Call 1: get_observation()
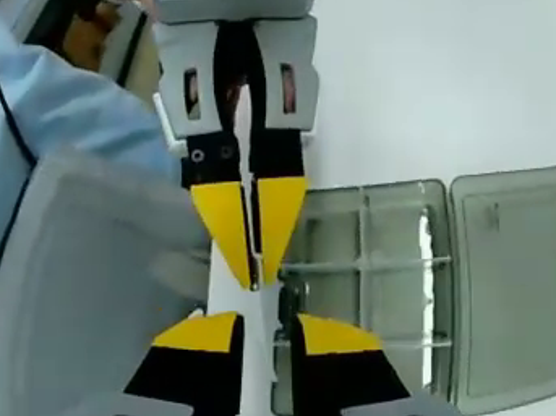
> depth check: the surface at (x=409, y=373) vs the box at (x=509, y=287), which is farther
The surface at (x=409, y=373)
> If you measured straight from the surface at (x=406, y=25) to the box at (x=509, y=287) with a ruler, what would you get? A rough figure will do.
268 mm
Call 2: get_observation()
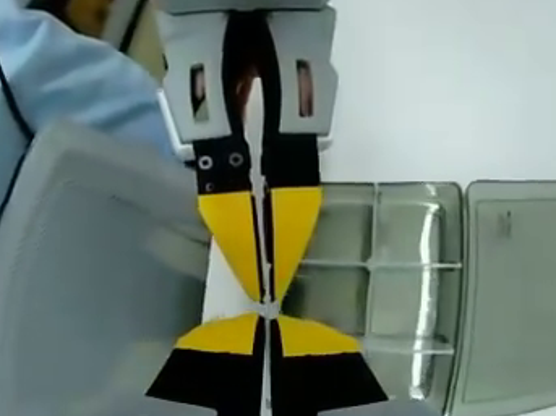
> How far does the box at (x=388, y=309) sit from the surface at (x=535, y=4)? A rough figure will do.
347 mm
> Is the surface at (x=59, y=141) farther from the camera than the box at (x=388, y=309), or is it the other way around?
The box at (x=388, y=309)
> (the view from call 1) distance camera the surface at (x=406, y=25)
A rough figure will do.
300 mm
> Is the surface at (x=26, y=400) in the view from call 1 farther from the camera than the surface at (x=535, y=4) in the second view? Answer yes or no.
No
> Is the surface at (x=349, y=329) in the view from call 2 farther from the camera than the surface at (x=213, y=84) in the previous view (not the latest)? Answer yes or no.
Yes
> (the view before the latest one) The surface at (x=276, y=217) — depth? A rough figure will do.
141 mm
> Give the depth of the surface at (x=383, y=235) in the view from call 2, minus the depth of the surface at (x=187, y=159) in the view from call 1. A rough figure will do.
95 mm
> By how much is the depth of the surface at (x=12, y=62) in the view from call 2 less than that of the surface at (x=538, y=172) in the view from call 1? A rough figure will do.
33 mm
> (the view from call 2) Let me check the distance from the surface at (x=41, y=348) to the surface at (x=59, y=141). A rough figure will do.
166 mm
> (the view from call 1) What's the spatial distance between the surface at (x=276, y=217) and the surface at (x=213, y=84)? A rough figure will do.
65 mm
